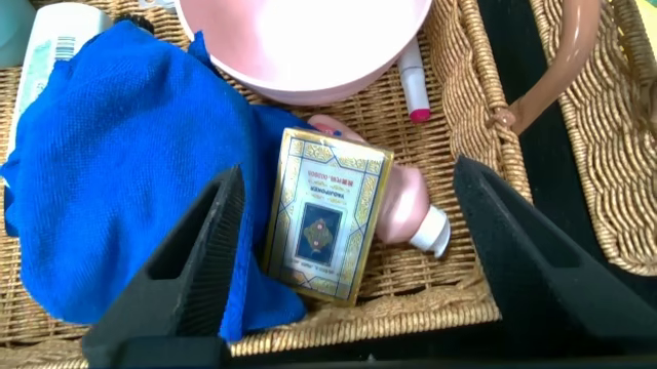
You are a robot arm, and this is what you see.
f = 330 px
- distance camera the pink bottle at <412, 200>
Answer in inches. A rough figure will do. Leave out the unit.
= 8
- Is the gold-edged card box at <327, 214> in excess of 10 inches from the lens? (yes/no)
= No
- What margin of depth does the pink bowl at <307, 41> have over the spot at <634, 316> in inches? A rough figure will do. Leave out the unit.
= 7
- Find the depth of the marker at <413, 87>. Answer in inches. A rough figure will do. Leave out the unit.
= 9
- Estimate depth: the blue cloth at <122, 154>. Answer in inches. A rough figure will do. Leave out the unit.
= 6
- From the viewpoint of this shot, is the spot at <455, 289> under 4 inches away? (yes/no)
= No
- Distance of the spot at <639, 185> from the lens in inches? A rough figure will do. Leave out the unit.
= 8
